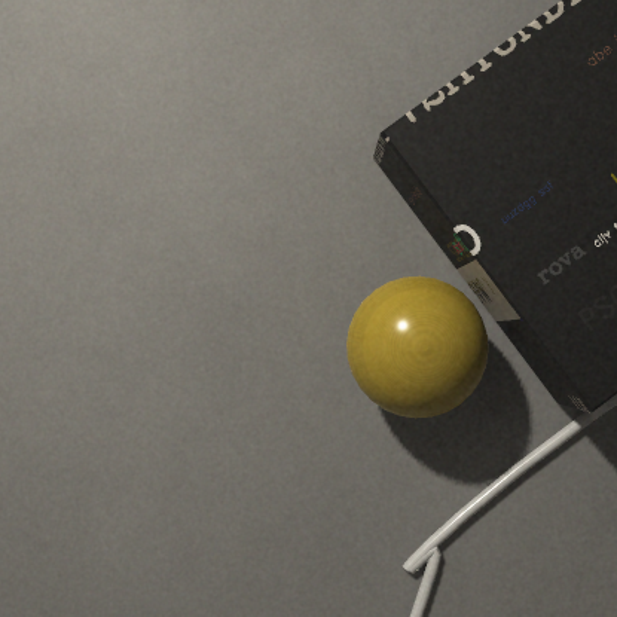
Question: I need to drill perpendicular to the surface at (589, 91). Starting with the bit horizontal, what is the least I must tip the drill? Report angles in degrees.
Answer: 90 deg

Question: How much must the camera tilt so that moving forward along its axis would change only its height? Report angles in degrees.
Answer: 2 deg

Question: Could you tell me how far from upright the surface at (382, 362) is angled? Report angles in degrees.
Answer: 54 deg

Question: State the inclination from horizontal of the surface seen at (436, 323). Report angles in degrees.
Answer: 22 deg

